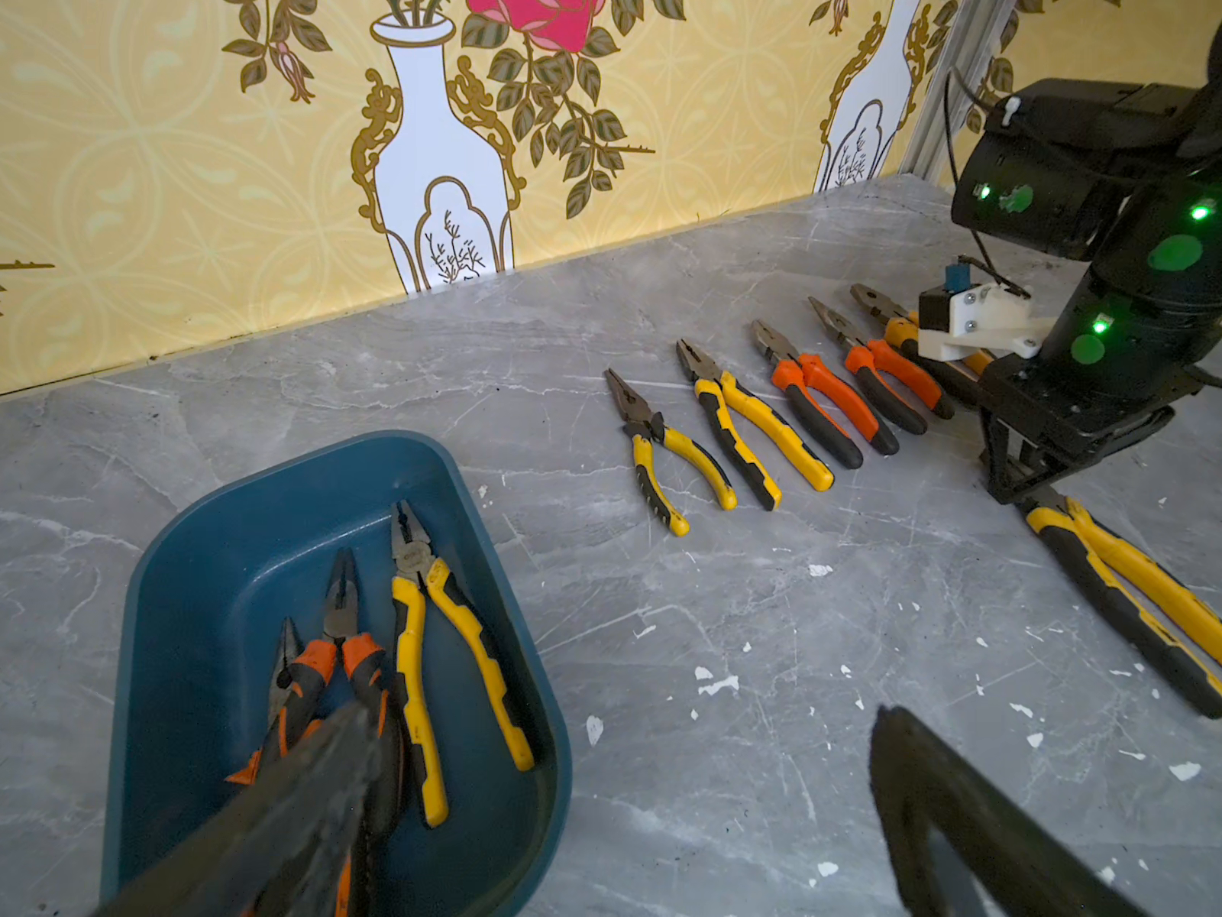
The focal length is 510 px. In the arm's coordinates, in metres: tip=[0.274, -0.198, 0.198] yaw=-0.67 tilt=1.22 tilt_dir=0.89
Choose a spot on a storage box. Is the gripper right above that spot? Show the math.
Storage box: pixel (210, 571)
Going straight down, the gripper lands at: (608, 864)
Offset right in the image ≈ -0.229 m
Offset up in the image ≈ 0.121 m
Image right, in the arm's axes = (cos(yaw), sin(yaw)) = (cos(-0.67), sin(-0.67)) = (0.784, -0.621)
Image up, in the arm's axes = (-sin(yaw), cos(yaw)) = (0.621, 0.784)
Move = offset right · image right + offset up · image up = -0.229 · (0.784, -0.621) + 0.121 · (0.621, 0.784) = (-0.104, 0.237) m
Goal = tip + move = (0.274, -0.198) + (-0.104, 0.237) = (0.170, 0.039) m
Distance to move = √((-0.104)² + 0.237²) = 0.259 m
Lined up (within 0.02 m)? 0.259 ≥ 0.02, so no
